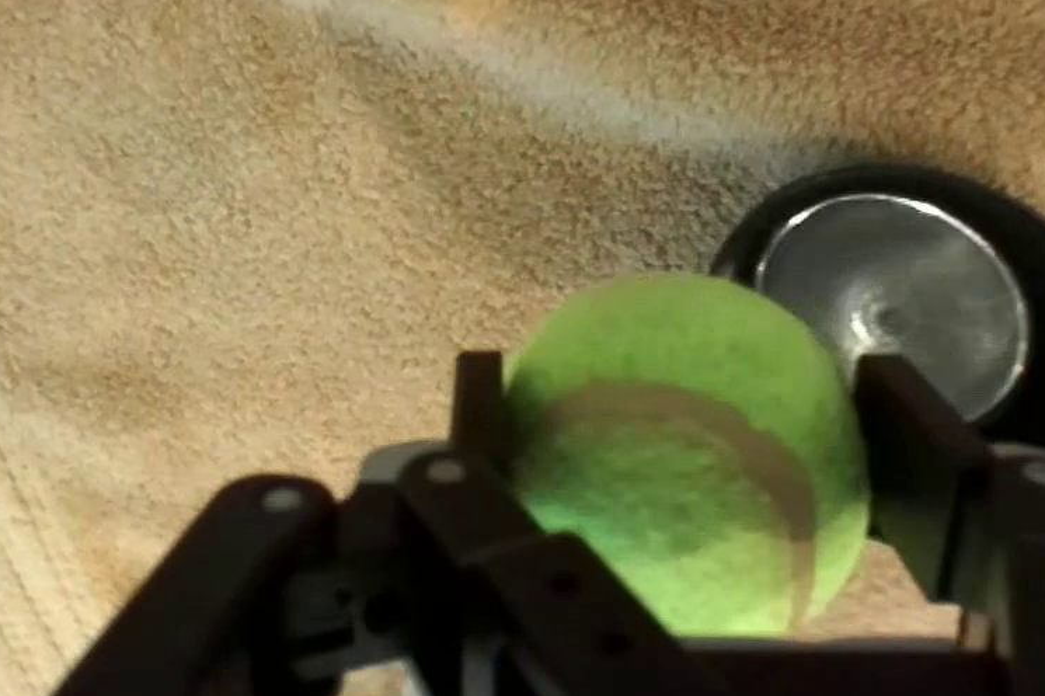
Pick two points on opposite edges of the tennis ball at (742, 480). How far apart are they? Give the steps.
Physical size ~ 5.7 cm
Endpoints: (546, 320), (852, 571)
Apparent size = sqrt((852 - 546)**2 + (571 - 320)**2) = 396 px
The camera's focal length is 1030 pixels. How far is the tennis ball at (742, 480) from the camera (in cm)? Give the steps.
Depth = focal length * physical size / apparent size = 1030 * 5.7 / 396 = 14.8 cm
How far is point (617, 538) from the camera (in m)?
0.141
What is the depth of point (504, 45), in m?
0.265
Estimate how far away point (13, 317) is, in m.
0.330
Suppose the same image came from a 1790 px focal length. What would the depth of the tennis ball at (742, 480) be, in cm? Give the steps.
Depth = focal length * physical size / apparent size = 1790 * 5.7 / 396 = 25.8 cm
